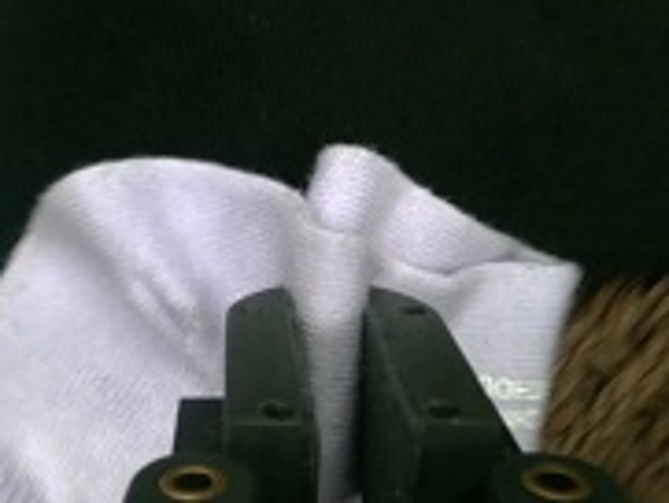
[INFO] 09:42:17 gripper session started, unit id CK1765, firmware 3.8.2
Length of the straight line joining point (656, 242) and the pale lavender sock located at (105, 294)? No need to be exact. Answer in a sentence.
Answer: The pale lavender sock located at (105, 294) lies at a distance from point (656, 242) of about 9 cm.
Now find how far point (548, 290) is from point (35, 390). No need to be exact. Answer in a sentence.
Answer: The actual distance between point (35, 390) and point (548, 290) is close to 7 cm.
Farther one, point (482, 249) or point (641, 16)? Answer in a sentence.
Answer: Of the two, point (482, 249) and point (641, 16), the farther is point (641, 16).
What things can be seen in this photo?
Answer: A pale knitted fabric item, a pair of dark gripper jaws, a brown woven-looking surface and a dark background.
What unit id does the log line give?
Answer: CK1765
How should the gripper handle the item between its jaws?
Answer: Pinch the soft fabric firmly at the fold and lift it slowly so that it doesn't slip out.
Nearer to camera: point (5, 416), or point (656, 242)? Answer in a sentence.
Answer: For point (5, 416) versus point (656, 242), closer to the camera is point (5, 416).
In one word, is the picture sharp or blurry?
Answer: Blurry
